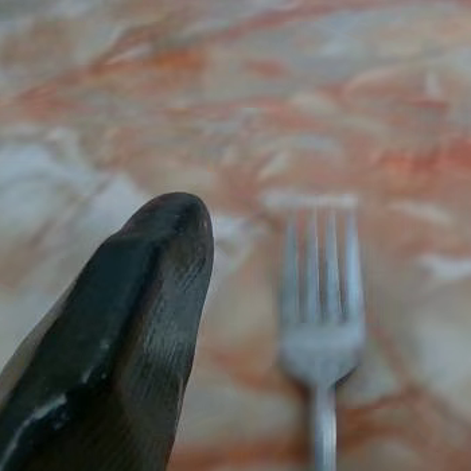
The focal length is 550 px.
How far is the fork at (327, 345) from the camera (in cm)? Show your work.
True size ≈ 2.3 cm
Edge pixels: (279, 345), (364, 345)
Apparent size = 364 - 279 = 85 px
Depth = focal length × true size / apparent size = 550 × 2.3 / 85 = 14.9 cm
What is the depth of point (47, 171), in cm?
22.3
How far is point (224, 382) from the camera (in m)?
0.14
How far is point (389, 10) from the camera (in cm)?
39.2
